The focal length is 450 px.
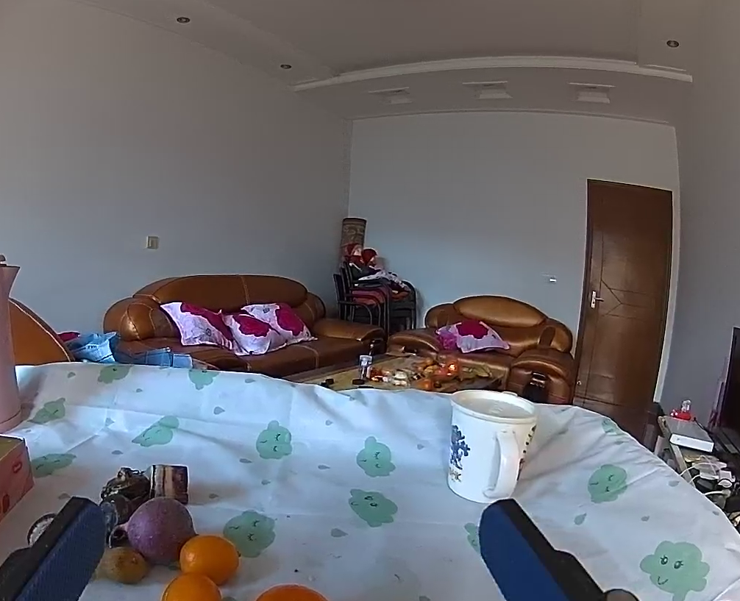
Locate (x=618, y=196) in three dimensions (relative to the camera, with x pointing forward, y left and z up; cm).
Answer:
(384.4, -242.6, 107.2)

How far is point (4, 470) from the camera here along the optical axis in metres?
0.27

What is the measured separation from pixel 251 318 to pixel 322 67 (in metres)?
2.47

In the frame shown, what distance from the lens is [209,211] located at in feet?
11.01

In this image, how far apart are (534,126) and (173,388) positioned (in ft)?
14.85

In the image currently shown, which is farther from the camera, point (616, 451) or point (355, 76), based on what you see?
point (355, 76)

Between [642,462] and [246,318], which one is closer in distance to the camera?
[642,462]

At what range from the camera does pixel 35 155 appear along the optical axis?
2.08 m

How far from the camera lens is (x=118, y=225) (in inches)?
104.71

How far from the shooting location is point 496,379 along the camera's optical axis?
8.130 ft

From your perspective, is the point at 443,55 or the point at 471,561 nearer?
the point at 471,561

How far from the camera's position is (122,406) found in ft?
1.68

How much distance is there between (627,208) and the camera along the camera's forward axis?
380.7 cm

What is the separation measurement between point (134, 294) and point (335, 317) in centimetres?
220.4

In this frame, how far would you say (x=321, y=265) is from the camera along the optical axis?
185.00 inches

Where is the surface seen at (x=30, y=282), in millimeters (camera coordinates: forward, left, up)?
(2117, 1965, 182)

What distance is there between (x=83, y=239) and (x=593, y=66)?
3.98 meters
